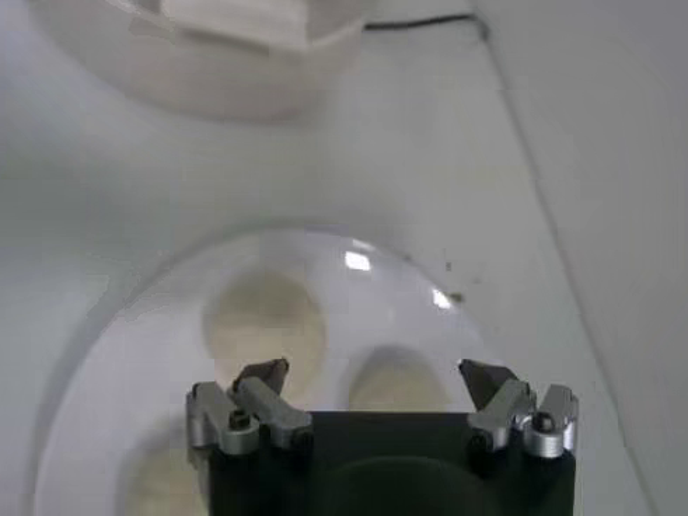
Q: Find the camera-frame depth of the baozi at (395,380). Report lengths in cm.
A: 34.1 centimeters
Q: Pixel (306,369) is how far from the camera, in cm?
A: 32.0 centimeters
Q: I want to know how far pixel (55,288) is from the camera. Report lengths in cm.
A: 28.7 centimeters
